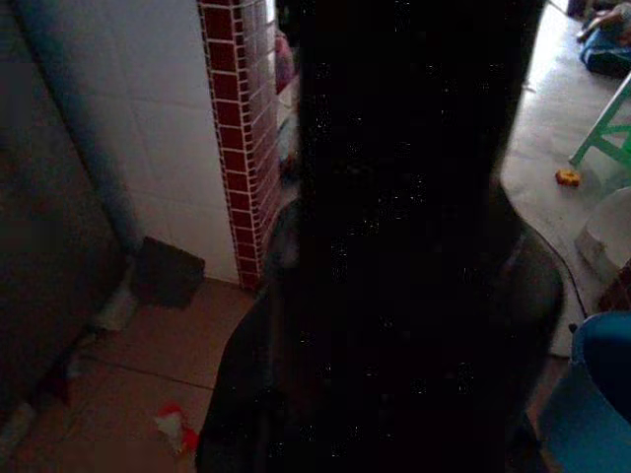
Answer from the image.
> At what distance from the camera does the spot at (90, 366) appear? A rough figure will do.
82 centimeters.
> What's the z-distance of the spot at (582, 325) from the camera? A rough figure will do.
69 centimeters.
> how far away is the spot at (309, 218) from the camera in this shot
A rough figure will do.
7 centimeters.
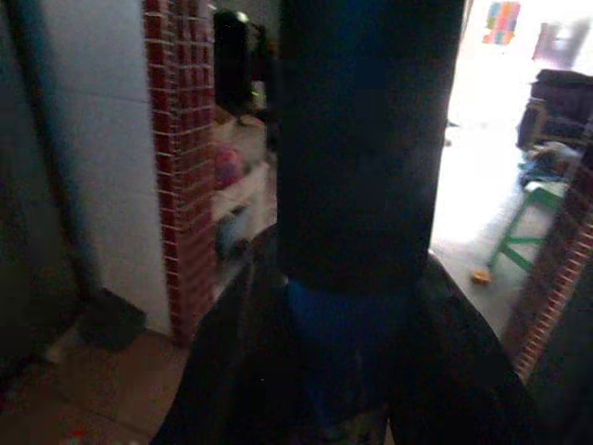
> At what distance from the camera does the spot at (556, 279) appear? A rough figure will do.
74 centimeters.
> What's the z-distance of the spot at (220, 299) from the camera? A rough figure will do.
7 centimeters.
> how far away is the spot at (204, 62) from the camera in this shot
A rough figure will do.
88 centimeters.
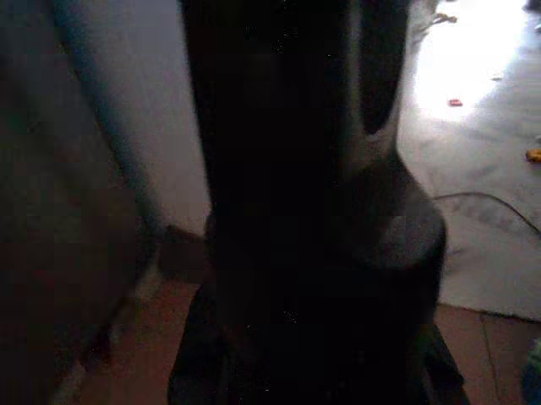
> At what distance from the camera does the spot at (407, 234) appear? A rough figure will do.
7 centimeters.
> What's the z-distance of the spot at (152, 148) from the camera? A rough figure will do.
82 centimeters.
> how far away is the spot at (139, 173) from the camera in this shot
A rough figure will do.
88 centimeters.
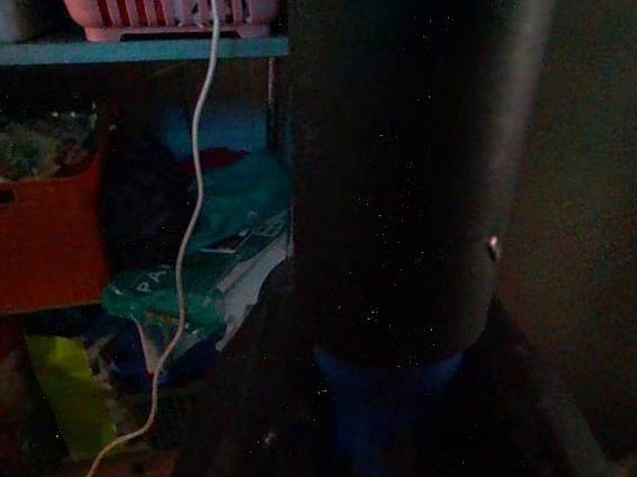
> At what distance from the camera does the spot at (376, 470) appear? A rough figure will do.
7 centimeters.
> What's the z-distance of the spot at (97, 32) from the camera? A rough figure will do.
51 centimeters.
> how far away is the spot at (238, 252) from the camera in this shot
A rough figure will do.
71 centimeters.
